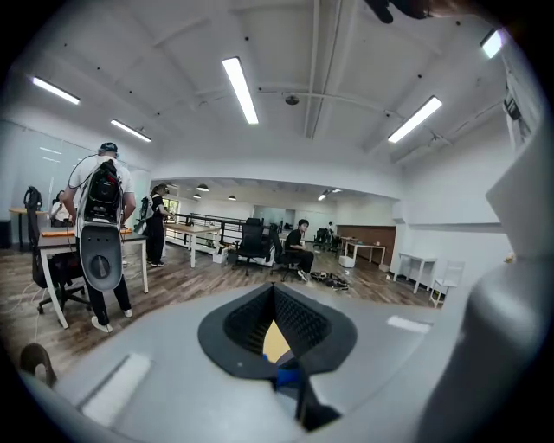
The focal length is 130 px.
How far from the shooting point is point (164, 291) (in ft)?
4.52

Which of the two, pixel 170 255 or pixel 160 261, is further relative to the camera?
pixel 170 255

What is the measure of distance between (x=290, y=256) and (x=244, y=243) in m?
1.06

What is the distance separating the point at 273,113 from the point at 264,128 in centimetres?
61.9

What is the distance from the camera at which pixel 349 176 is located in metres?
2.99

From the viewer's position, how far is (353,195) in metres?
5.24

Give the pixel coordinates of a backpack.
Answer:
(102, 200)

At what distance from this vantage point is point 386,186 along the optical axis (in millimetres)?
2869

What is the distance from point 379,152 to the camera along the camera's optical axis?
2.88 meters

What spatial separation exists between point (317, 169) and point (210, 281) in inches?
132.83

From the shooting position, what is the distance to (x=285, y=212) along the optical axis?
5.29m

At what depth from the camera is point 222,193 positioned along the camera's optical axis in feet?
17.89

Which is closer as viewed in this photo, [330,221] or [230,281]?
[230,281]

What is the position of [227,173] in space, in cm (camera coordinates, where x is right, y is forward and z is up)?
(-124.5, 331.9, 123.0)

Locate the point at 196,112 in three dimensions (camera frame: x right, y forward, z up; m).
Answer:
(-1.981, 2.539, 2.759)

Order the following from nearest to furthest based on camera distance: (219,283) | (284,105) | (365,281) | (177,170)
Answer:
1. (219,283)
2. (284,105)
3. (365,281)
4. (177,170)

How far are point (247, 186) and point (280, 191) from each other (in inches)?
55.97

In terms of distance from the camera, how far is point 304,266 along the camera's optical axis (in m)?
2.54
